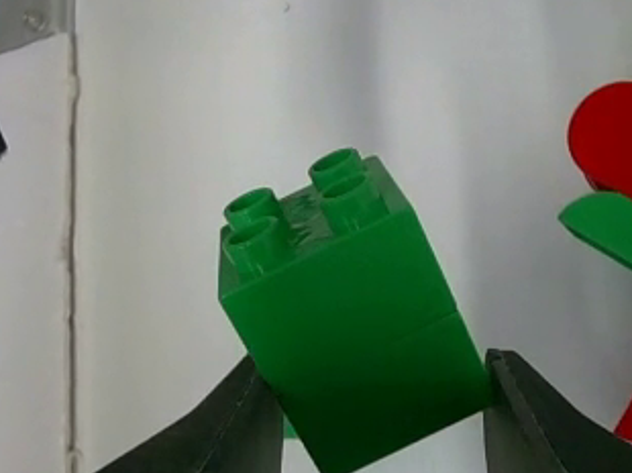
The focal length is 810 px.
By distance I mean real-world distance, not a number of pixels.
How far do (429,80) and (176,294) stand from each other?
0.157 meters

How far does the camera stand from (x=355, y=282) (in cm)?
12.0

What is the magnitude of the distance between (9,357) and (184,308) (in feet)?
0.360

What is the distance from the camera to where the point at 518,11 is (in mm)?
337

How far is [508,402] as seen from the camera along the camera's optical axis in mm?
121

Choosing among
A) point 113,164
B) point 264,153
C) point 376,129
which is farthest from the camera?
point 113,164

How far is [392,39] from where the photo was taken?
365mm

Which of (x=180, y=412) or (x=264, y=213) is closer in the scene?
(x=264, y=213)

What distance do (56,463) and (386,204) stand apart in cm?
33.7

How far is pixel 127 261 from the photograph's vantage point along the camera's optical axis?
1.354 ft

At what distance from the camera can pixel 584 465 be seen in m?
0.087

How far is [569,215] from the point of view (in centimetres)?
27.9

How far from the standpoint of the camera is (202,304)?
1.265 feet

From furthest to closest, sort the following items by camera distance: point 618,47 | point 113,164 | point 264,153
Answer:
point 113,164 > point 264,153 > point 618,47

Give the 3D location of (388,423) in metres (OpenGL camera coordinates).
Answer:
(0.012, -0.030, -0.129)

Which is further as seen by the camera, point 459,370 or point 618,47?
point 618,47

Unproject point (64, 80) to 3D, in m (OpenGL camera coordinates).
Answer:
(-0.136, 0.085, -0.454)

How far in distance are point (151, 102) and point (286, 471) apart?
7.90 inches

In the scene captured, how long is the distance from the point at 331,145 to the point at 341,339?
0.828 feet

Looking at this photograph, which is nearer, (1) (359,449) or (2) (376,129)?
(1) (359,449)

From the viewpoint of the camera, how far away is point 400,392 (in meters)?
0.128

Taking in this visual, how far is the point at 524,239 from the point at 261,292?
218 millimetres

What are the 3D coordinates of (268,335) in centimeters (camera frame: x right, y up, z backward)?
(-0.7, -1.5, -12.2)
